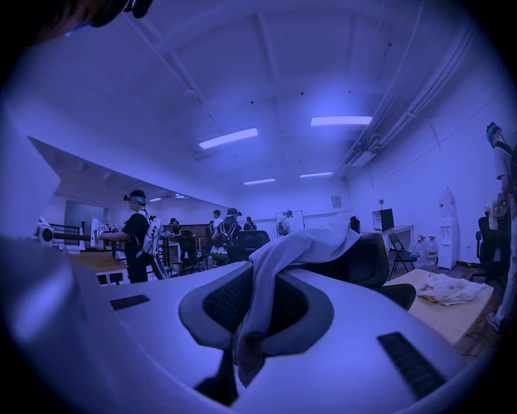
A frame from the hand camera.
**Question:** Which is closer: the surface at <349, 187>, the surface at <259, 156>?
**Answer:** surface at <259, 156>

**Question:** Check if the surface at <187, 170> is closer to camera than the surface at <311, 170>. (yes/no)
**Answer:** yes

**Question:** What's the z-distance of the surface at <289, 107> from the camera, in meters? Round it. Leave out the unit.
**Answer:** 2.4

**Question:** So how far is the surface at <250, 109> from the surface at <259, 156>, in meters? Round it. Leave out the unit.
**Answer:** 1.8

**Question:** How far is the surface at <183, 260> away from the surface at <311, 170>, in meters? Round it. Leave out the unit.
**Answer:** 5.7

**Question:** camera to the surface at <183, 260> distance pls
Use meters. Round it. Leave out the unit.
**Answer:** 2.7

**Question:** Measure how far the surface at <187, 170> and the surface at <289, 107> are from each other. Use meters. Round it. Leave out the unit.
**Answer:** 3.5

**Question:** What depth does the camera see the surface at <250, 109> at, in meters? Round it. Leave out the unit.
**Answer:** 2.4

